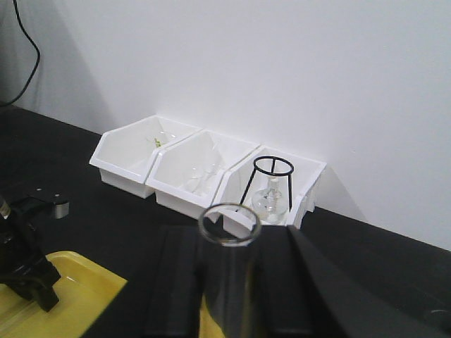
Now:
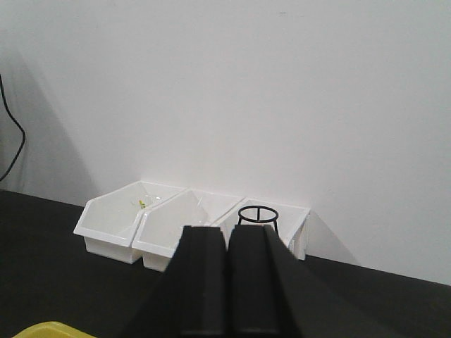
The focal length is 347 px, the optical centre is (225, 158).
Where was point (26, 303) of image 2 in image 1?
[44, 229]
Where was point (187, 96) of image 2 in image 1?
[210, 30]
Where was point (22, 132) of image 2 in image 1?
[37, 50]
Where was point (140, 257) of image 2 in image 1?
[153, 193]
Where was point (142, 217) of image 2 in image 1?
[157, 157]
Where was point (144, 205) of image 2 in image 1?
[159, 144]
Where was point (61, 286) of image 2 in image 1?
[77, 214]
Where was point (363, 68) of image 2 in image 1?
[411, 19]
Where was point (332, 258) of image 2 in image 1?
[341, 212]
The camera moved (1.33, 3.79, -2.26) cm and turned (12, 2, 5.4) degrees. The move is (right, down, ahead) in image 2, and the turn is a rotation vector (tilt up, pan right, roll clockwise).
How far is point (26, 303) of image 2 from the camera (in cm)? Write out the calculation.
Same point in image 1: (44, 229)
Lens distortion: small
Without the rotation = (44, 229) rotated by (-12, -2, -5.4) degrees = (26, 331)
Shift in y = 331 - 303 = 28 px
Pixels from centre = 331 - 158 = 173 px
Depth = (focal length * move down - pixels from centre * move ahead) / shift = (347 * 3.79 - 173 * (-2.26)) / 28 = (1315.13 - (-390.98)) / 28 = 1706.11 / 28 = 60.9 cm
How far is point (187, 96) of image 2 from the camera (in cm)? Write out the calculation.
Same point in image 1: (210, 30)
Lens distortion: small
Without the rotation = (210, 30) rotated by (-12, -2, -5.4) degrees = (191, 110)
Shift in y = 110 - 96 = 14 px
Pixels from centre = 110 - 158 = -48 px
Depth = (focal length * move down - pixels from centre * move ahead) / shift = (347 * 3.79 - (-48) * (-2.26)) / 14 = (1315.13 - 108.48) / 14 = 1206.65 / 14 = 86.2 cm
